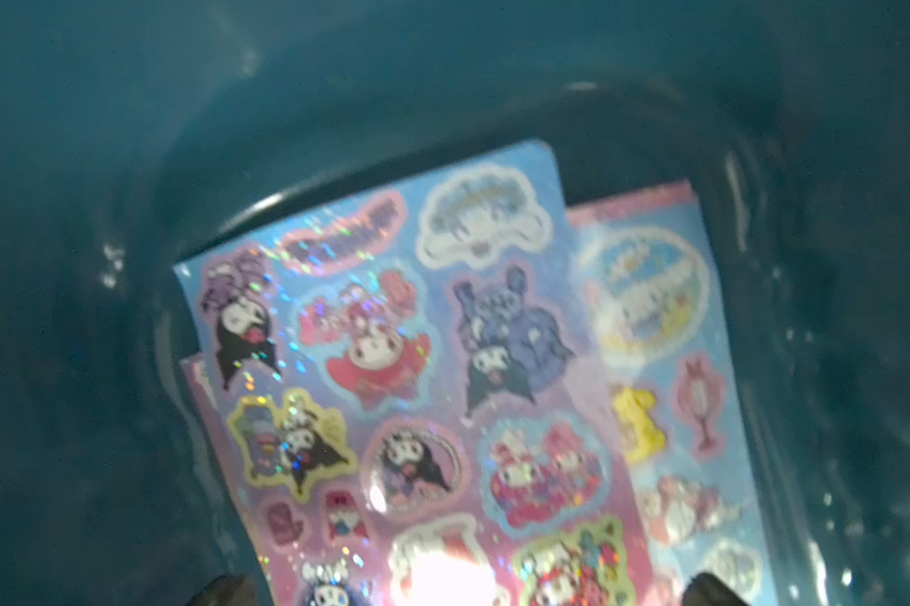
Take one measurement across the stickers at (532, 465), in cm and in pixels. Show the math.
Actual size ≈ 11.4 cm
Edges: (243, 526), (742, 421)
Apparent size = √((742 − 243)² + (526 − 421)²) = 510 px
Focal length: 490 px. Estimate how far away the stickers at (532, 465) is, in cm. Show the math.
Distance = focal length × actual size ÷ apparent size = 490 × 11.4 ÷ 510 = 11.0 cm
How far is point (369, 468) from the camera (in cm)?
10.9
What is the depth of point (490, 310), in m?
0.104
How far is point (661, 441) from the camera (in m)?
0.105
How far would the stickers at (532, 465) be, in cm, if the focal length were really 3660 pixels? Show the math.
Distance = focal length × actual size ÷ apparent size = 3660 × 11.4 ÷ 510 = 81.8 cm
